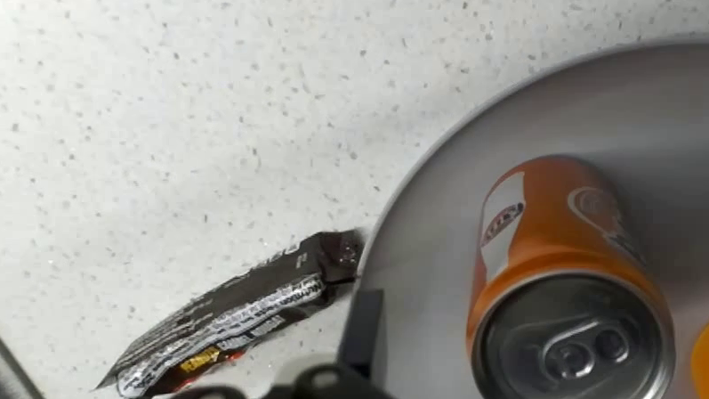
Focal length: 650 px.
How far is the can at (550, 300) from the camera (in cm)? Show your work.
Actual size: about 4.9 cm
Edges: (467, 322), (648, 276)
Size in the image = sqrt((648 - 467)^2 + (322 - 276)^2) = 187 px
Depth = focal length * actual size / size in the image = 650 * 4.9 / 187 = 17.0 cm
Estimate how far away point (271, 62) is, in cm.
25.4
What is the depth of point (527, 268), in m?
0.171
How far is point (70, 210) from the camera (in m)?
0.288
